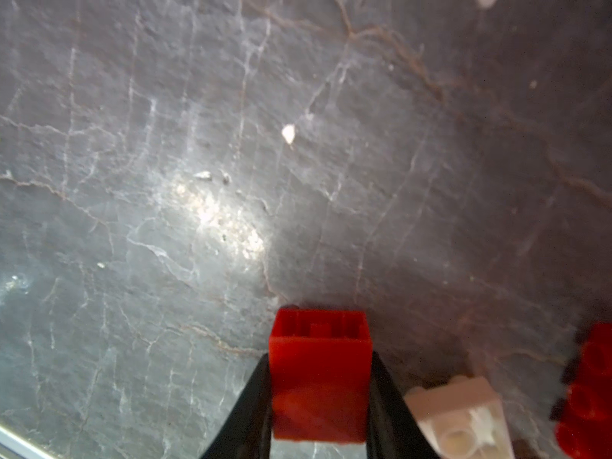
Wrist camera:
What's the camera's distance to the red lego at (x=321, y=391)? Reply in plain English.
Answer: Approximately 8.2 cm.
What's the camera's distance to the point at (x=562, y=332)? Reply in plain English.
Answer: Approximately 8.7 cm.
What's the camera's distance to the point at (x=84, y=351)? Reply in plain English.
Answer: Approximately 10.9 cm.
